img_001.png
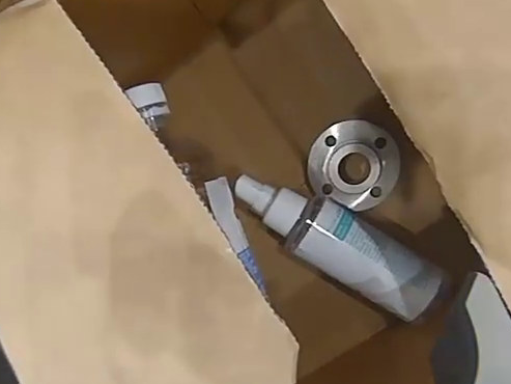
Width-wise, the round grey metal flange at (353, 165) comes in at 56 millimetres.
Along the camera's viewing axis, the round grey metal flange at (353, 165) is 293 millimetres out.
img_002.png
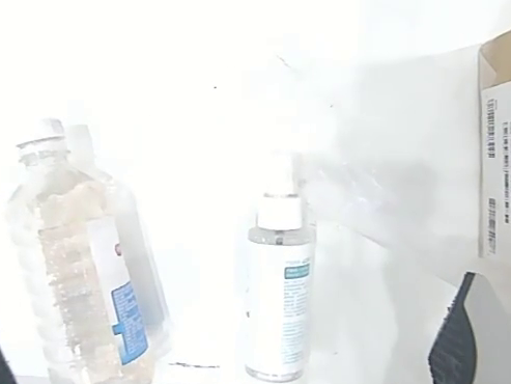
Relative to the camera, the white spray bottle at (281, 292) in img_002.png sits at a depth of 300 millimetres.
